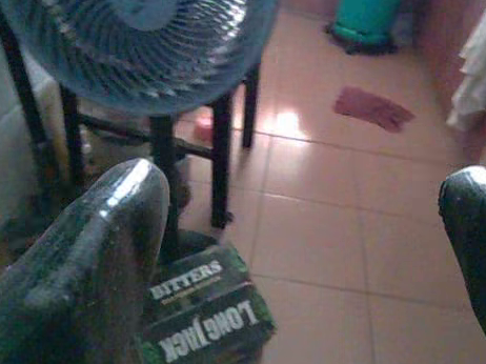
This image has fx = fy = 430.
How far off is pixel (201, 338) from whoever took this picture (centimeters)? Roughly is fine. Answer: 73
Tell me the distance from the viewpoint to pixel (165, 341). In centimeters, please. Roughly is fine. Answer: 72
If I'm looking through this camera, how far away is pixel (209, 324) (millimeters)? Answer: 747
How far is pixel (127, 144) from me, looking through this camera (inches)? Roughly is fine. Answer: 41
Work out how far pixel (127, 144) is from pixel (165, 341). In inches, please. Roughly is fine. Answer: 19
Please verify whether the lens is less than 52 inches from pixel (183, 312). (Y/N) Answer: Y
